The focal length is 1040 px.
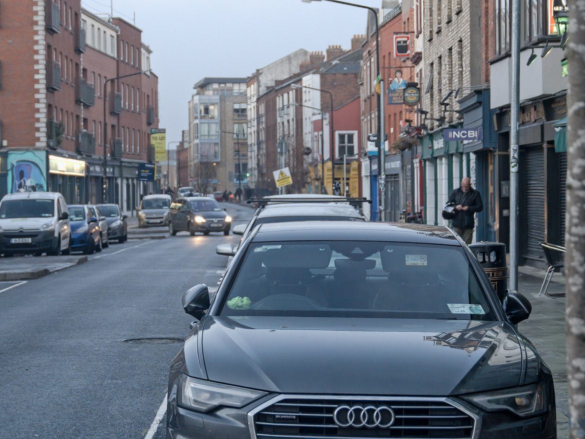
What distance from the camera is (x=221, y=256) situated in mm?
30576

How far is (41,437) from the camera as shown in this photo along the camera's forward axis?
705cm

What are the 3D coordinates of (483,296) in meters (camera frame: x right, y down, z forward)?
(1.09, 0.44, 5.99)

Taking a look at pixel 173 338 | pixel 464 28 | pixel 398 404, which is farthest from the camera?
pixel 464 28

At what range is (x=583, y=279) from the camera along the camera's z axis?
125 inches

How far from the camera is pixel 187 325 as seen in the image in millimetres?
13548

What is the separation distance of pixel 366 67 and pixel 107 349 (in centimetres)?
5814

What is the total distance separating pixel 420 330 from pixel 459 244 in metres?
1.21

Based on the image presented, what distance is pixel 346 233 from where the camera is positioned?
6430 mm

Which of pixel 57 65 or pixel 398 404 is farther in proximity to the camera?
pixel 57 65

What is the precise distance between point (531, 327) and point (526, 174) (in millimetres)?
13257

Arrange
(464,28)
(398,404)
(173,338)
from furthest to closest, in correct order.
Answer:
(464,28), (173,338), (398,404)

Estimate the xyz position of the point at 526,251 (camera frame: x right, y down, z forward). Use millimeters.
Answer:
(5598, 772, 25057)

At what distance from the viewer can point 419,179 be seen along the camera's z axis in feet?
151

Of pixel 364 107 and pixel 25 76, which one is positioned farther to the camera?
pixel 364 107

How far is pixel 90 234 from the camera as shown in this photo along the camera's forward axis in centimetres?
3437

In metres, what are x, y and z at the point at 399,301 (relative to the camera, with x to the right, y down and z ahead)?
(0.60, 0.46, 5.87)

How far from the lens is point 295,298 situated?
235 inches

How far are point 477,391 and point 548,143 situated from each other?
1902 centimetres

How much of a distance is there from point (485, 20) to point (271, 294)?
85.7ft

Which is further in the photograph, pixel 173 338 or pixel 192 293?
pixel 173 338

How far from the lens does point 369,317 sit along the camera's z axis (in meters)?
5.65

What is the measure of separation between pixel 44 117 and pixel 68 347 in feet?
151
